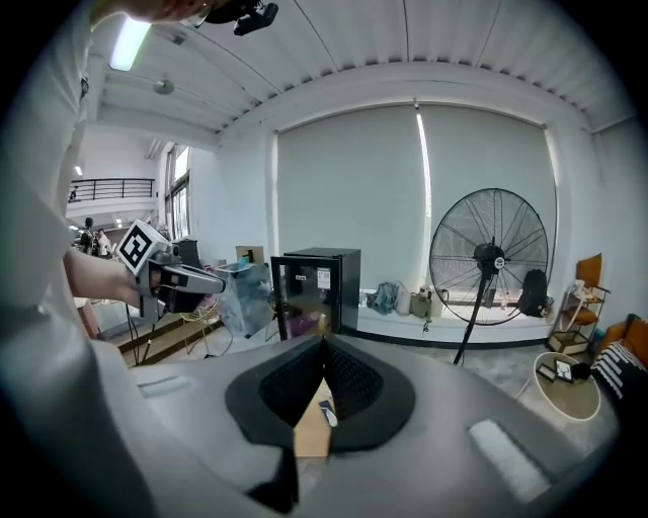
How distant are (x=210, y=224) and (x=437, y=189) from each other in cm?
331.6

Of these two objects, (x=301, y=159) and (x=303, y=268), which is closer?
(x=303, y=268)

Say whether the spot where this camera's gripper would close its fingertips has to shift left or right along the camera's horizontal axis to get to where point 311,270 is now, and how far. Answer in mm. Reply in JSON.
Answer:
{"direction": "left", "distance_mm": 47}

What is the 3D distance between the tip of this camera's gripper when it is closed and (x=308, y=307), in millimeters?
737

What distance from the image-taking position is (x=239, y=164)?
1823 mm

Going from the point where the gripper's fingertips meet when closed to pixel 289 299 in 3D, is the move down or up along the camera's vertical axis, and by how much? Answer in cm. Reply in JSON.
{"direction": "down", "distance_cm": 17.1}

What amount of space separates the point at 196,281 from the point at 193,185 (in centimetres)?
370.0

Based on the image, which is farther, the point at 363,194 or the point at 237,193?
the point at 237,193

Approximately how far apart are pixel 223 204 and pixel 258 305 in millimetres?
1672

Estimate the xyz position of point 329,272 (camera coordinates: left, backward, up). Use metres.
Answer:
(-0.034, -0.716, -0.056)

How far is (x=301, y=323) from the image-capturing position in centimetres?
86.8

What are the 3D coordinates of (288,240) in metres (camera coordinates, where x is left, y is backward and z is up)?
(0.439, -1.932, 0.263)

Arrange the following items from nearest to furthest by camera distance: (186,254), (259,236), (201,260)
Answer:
(259,236) → (186,254) → (201,260)

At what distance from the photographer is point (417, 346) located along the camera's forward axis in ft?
4.306

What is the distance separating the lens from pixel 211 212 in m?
2.293

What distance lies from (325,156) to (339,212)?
2.198 feet

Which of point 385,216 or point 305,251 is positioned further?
point 385,216

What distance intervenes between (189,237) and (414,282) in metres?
3.599

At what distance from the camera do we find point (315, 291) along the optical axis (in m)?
0.768

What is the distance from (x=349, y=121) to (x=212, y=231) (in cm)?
267.1

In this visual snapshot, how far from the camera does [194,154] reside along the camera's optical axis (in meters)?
2.294

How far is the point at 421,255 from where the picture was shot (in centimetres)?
136.6

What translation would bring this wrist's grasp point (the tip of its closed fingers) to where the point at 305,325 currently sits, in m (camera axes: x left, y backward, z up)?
(0.093, -0.755, -0.327)

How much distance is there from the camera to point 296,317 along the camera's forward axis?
870 millimetres

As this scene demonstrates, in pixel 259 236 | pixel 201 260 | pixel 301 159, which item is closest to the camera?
pixel 301 159

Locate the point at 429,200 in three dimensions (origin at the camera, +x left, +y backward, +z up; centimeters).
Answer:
(-101.2, -122.1, 56.6)

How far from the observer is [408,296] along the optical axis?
1.279 m
